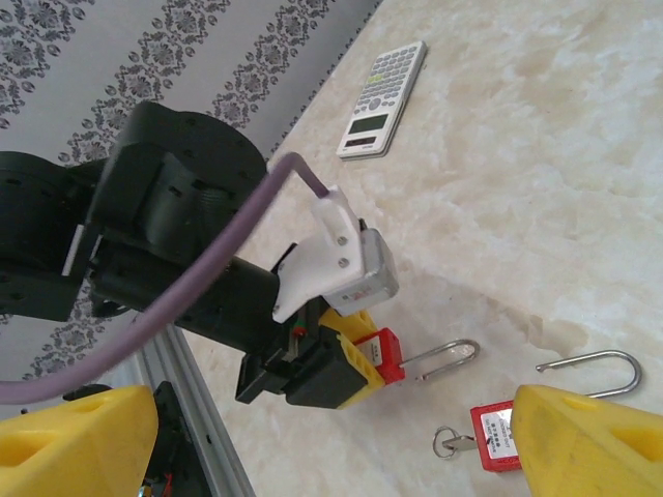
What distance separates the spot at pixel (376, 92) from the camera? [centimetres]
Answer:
53.2 centimetres.
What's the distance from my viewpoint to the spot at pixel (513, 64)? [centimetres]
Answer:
41.8 centimetres.
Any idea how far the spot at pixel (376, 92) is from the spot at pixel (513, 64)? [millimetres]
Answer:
173 millimetres.
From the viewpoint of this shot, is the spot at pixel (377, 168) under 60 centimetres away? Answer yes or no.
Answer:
Yes.
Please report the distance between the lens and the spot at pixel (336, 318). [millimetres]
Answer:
309 millimetres.
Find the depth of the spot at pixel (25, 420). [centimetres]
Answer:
7.3 centimetres.
